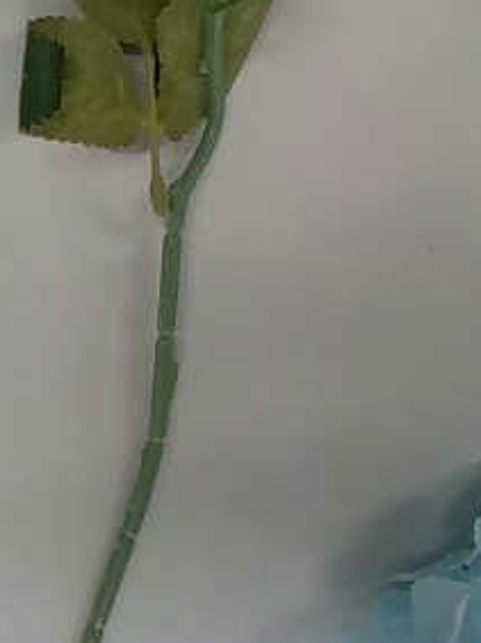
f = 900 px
1. Depth to pixel column 126, row 92, please.
Roughly 225 millimetres.
2. Depth to pixel column 121, row 359, please.
Roughly 263 millimetres.
3. Depth to pixel column 183, row 158, please.
Roughly 248 millimetres.
4. Depth to pixel column 53, row 96, please.
Roughly 221 millimetres.
5. Depth to pixel column 438, row 197, please.
Roughly 273 millimetres.
6. Depth to pixel column 352, row 498, please.
Roughly 300 millimetres.
7. I want to know how far pixel column 126, row 92 is from pixel column 121, row 359.
Roughly 79 millimetres.
8. Could you tell me how far apart pixel column 112, row 527 and pixel column 352, row 498 really are?
Roughly 79 millimetres.
